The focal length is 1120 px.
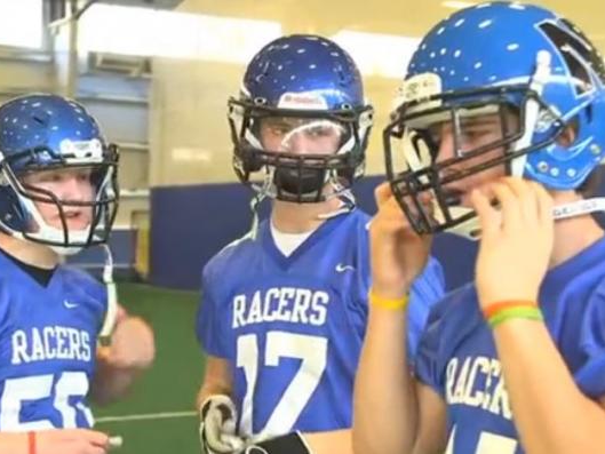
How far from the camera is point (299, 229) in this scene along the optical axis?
83.8 inches

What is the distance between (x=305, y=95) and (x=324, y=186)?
179 millimetres

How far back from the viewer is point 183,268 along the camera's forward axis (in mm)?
9880

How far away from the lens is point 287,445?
75.3 inches

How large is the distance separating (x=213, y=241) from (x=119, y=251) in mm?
2558

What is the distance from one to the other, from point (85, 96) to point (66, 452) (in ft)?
34.2

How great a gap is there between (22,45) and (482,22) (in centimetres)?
1159

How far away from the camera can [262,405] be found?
203 centimetres

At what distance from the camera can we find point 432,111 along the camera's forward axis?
1394 mm

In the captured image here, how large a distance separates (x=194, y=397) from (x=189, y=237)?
14.5ft

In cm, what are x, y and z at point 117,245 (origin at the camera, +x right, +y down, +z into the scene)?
(-192, 19, 1156)

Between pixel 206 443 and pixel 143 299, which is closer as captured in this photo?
pixel 206 443

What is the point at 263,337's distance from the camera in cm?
205

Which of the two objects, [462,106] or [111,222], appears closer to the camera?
[462,106]

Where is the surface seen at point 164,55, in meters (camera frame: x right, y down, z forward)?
(-1.29, -1.59, 10.36)

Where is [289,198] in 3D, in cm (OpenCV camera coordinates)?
(-2, -5, 206)

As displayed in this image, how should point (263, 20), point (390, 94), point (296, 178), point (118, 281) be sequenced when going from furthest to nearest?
point (118, 281) > point (263, 20) > point (390, 94) > point (296, 178)

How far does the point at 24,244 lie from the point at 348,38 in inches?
216

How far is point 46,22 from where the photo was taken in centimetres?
1245

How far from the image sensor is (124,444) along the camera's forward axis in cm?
442

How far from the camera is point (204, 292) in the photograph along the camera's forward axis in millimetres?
2241

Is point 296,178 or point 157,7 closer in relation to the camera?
point 296,178

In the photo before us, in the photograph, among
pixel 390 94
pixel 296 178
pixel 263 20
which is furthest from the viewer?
pixel 263 20
